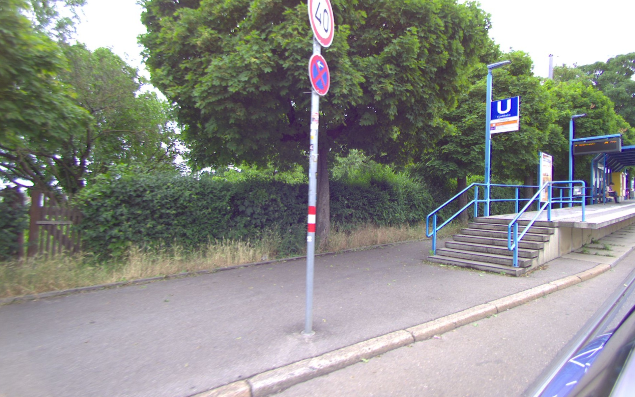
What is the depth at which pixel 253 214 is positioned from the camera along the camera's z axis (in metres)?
8.01

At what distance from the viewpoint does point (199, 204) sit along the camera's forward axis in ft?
22.7

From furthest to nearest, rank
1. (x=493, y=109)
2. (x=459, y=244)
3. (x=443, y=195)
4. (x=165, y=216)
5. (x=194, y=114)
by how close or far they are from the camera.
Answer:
(x=443, y=195) → (x=493, y=109) → (x=459, y=244) → (x=194, y=114) → (x=165, y=216)

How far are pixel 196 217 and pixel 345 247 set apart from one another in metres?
3.90

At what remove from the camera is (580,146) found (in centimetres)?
1581

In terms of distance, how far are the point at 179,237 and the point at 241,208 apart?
5.20ft

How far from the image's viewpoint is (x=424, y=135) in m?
9.30

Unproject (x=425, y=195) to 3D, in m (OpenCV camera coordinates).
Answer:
(4.09, -0.10, 12.83)

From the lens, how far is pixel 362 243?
371 inches

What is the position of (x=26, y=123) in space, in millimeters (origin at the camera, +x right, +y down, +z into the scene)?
(-3635, -900, 4106)

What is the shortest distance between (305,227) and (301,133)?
2.72 meters

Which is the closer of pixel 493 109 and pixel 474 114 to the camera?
pixel 493 109

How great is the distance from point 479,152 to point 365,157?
617cm

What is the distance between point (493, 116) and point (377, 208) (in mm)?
4356

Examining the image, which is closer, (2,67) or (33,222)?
(2,67)

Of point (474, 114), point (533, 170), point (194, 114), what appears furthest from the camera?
point (533, 170)

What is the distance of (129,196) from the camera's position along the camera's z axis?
6159 millimetres

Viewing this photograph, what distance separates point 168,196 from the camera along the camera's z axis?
652 centimetres

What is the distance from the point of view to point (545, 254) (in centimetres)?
711

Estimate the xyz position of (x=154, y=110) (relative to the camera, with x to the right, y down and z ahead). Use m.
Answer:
(-4.98, -2.59, 10.12)

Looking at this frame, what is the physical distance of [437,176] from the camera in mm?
14769

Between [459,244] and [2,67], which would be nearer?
[2,67]

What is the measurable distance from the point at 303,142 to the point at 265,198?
169 centimetres
